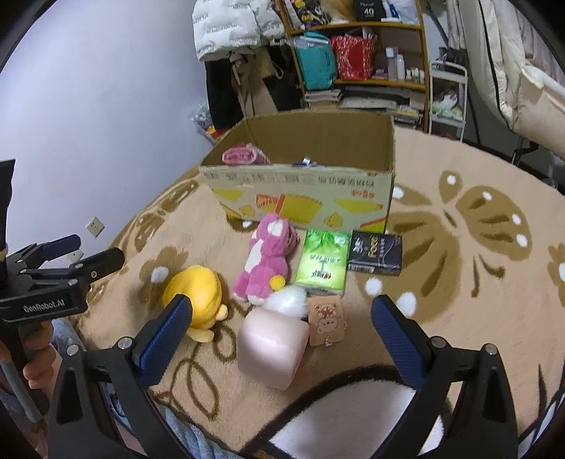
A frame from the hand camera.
What is the depth value of pixel x=357, y=241 (m)? Just the number.
Answer: 0.24
am i right that pixel x=205, y=389 is further from camera than pixel x=219, y=120
Answer: No.
Depth of pixel x=409, y=390 from the viewer (m)? Just the number.
Answer: 0.14
